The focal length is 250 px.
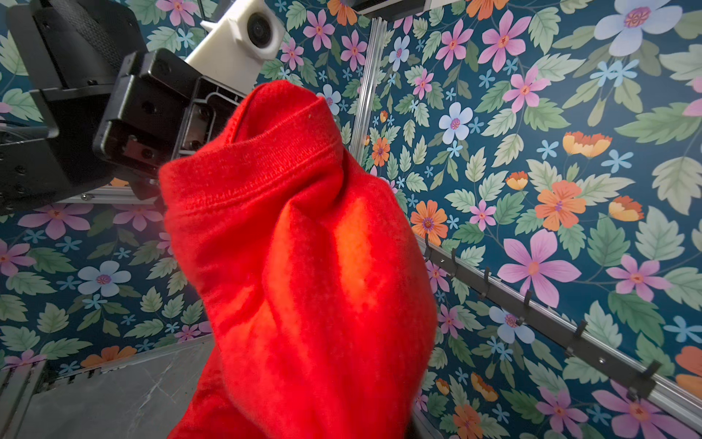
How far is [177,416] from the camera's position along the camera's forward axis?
20.48 inches

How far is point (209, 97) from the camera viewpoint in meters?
0.16

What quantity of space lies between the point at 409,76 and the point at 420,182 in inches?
11.22

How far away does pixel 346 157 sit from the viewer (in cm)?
12.4

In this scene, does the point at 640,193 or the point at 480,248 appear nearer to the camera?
the point at 640,193

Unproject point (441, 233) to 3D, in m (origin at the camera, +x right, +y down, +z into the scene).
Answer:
(0.189, 0.053, 0.622)

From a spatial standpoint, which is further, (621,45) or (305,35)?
(305,35)

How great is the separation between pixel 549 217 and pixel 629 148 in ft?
0.47

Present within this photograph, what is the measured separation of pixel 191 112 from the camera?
15.6 centimetres

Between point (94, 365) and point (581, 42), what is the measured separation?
4.030 feet

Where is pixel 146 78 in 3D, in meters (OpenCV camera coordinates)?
(-0.130, -0.073, 0.144)

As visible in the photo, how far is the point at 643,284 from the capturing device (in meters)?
0.36

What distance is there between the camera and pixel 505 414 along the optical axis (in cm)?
51.6

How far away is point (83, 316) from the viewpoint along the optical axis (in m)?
0.58

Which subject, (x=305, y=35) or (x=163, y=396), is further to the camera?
(x=305, y=35)

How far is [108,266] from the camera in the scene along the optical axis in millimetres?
575

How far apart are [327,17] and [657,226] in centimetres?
83.6

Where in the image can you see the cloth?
(304,266)
